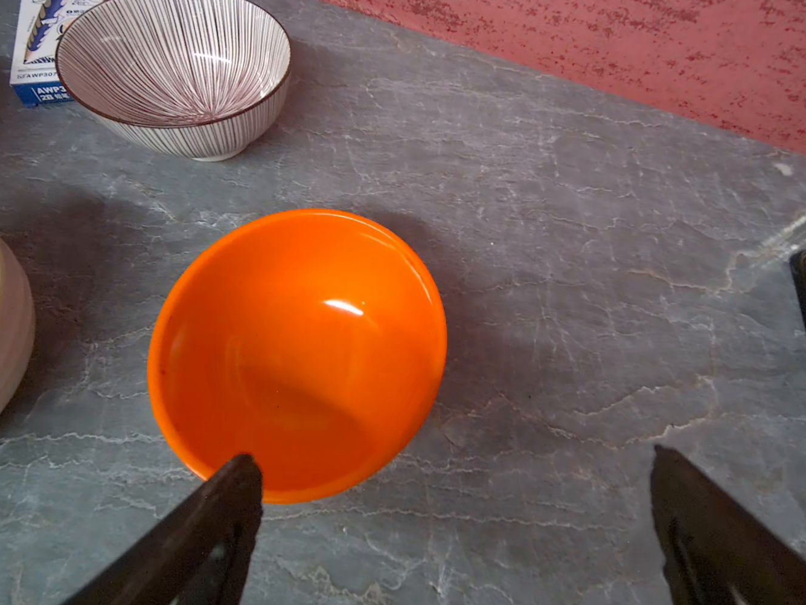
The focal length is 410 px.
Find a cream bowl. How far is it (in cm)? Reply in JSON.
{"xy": [171, 59], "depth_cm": 26.3}
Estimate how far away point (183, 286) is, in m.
0.164
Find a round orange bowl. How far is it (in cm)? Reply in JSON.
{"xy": [300, 341], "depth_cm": 20.2}
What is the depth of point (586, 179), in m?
0.324
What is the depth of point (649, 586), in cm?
18.9
